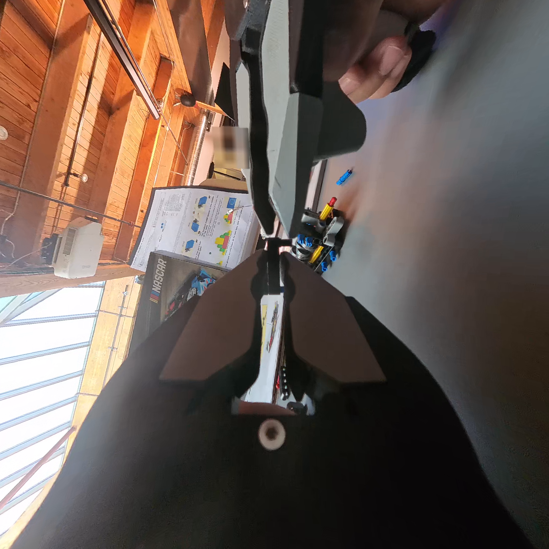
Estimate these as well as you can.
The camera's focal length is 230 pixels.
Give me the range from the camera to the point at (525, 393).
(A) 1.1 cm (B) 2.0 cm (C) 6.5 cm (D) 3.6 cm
C
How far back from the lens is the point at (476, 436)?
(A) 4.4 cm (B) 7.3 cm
B
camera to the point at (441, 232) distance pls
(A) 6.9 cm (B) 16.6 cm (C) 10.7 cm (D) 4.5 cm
C
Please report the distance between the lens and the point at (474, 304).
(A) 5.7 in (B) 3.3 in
B
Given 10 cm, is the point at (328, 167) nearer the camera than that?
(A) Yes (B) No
B
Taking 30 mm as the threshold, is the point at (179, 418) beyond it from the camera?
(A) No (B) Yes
B
